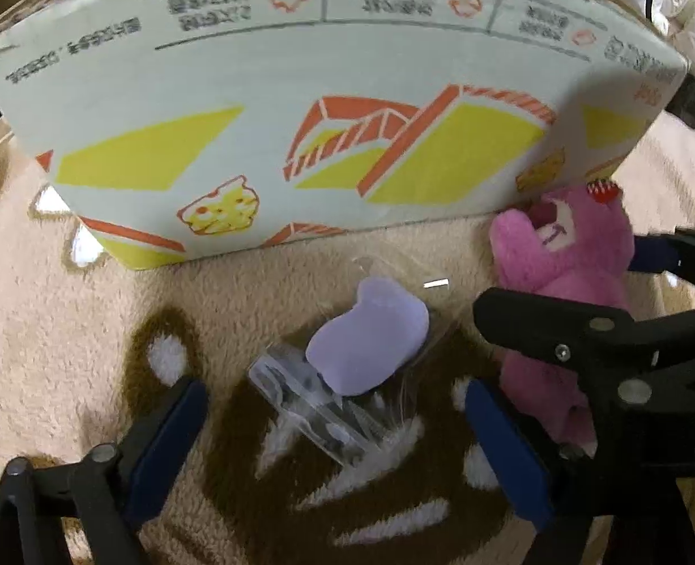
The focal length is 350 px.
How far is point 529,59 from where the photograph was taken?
73 millimetres

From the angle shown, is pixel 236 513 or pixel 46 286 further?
pixel 46 286

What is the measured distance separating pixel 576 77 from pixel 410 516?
0.16 m

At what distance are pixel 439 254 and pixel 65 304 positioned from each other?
16.5 cm

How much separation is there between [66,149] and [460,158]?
0.12 meters

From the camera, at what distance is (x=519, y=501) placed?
2.66 inches

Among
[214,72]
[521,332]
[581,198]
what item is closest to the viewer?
[214,72]

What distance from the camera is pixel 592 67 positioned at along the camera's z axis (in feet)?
0.24

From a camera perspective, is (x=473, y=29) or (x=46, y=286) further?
(x=46, y=286)

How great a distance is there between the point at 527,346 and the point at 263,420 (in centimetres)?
8.9

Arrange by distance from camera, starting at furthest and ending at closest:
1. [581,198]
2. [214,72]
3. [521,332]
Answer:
[581,198] → [521,332] → [214,72]

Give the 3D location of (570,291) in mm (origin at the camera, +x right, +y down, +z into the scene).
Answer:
(72, 3, 96)

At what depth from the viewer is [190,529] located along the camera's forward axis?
91 millimetres

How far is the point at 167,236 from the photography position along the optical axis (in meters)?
0.11

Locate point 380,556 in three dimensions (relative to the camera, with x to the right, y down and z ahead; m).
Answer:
(0.013, 0.099, 0.097)

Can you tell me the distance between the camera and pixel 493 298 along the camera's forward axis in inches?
4.02

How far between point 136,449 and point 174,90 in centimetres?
8.5

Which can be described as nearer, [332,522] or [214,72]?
[214,72]

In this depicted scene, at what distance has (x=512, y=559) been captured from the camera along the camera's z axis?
9.4cm

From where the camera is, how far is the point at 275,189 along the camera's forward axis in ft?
0.35

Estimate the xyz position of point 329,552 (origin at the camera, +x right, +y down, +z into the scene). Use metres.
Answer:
(-0.005, 0.095, 0.096)

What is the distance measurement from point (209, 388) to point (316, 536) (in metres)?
0.07

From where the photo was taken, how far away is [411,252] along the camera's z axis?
14.1 centimetres
